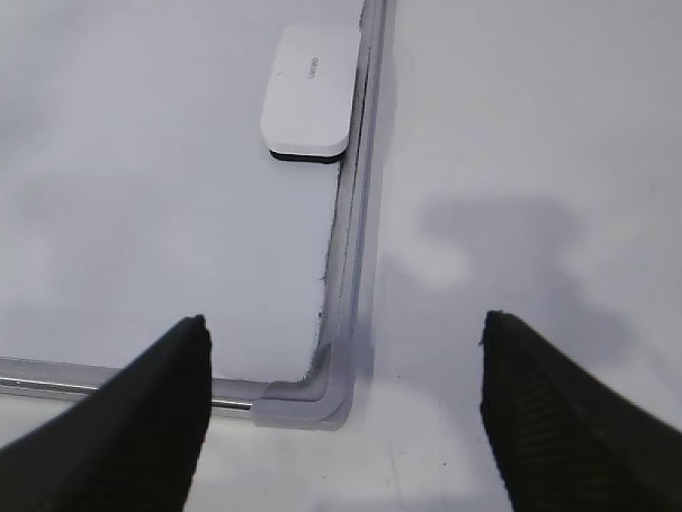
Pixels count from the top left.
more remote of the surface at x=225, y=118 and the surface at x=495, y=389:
surface at x=225, y=118
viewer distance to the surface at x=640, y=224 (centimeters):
36.5
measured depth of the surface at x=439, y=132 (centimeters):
41.2
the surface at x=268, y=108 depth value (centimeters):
37.8
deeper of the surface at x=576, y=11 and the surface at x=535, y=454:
surface at x=576, y=11
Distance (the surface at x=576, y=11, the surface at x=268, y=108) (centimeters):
31.0
